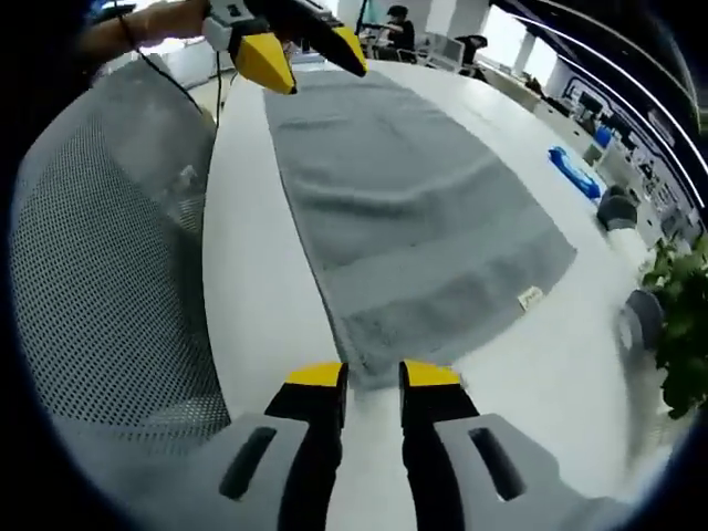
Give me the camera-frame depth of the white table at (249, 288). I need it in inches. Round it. It's 6 inches away.
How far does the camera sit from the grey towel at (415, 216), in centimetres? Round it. Maybe 22 centimetres.
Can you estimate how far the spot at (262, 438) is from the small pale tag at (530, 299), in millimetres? About 237 millimetres.
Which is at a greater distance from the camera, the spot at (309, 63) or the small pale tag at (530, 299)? The spot at (309, 63), I'd say.
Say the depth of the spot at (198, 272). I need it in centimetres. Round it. The depth is 17 centimetres.
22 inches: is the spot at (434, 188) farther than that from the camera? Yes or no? No.
